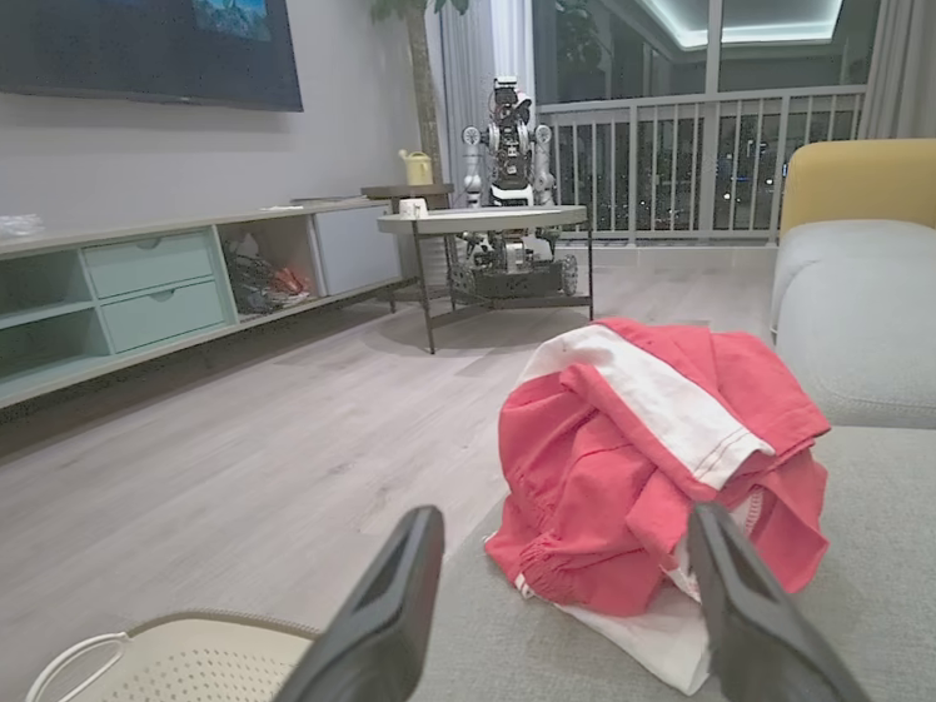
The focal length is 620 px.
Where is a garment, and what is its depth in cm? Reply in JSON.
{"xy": [663, 419], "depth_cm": 32.5}
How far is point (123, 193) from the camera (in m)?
1.83
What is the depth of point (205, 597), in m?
0.95
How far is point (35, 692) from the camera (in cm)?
57.0
